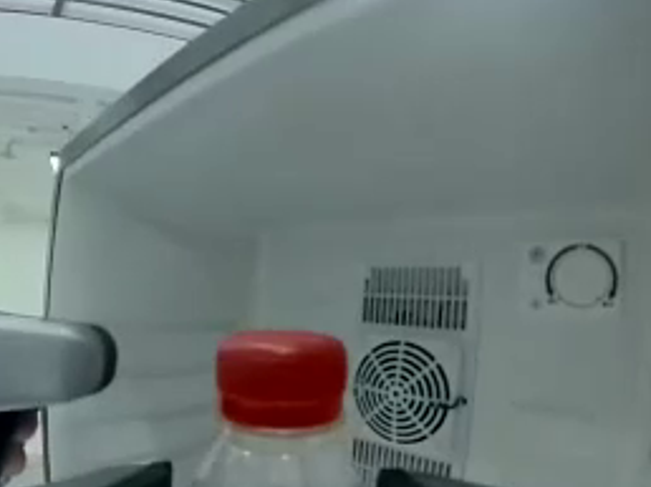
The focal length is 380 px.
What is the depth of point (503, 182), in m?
0.192
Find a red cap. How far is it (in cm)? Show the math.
Pixel: (276, 377)
Edge pixels: (218, 379), (346, 379)
Size in the image = 346 − 218 = 128 px
Actual size ≈ 2.7 cm
Distance = focal length × actual size ÷ size in the image = 380 × 2.7 ÷ 128 = 8.0 cm
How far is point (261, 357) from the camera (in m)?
0.075
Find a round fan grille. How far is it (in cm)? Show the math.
Pixel: (404, 389)
Edge pixels: (365, 356), (438, 429)
Size in the image = √((438 − 365)² + (429 − 356)²) = 103 px
Actual size ≈ 8.0 cm
Distance = focal length × actual size ÷ size in the image = 380 × 8.0 ÷ 103 = 29.5 cm
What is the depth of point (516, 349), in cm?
23.1
